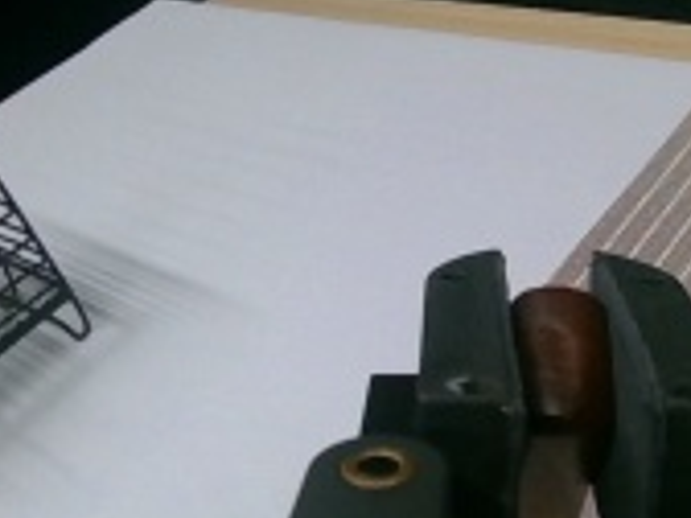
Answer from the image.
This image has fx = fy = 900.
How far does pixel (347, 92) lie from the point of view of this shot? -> ~55.6 centimeters.
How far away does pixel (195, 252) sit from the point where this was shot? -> ~47.2 centimeters.
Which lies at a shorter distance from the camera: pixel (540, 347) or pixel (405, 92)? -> Pixel (540, 347).
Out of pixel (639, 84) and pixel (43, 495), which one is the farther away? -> Pixel (639, 84).
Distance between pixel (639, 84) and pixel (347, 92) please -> ~17.9 centimeters.
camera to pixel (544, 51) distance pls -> ~52.6 centimeters.
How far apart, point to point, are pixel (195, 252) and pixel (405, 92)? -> ~16.0 centimeters.
